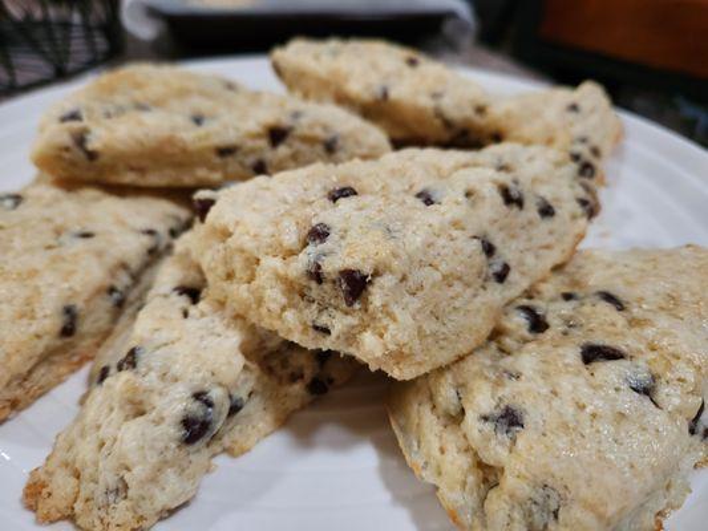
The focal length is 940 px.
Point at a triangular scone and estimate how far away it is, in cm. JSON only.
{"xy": [392, 248], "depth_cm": 18.4}
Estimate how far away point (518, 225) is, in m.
0.207
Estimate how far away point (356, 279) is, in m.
0.183
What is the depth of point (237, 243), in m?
0.198
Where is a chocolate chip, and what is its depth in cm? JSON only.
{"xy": [198, 420], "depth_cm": 18.8}
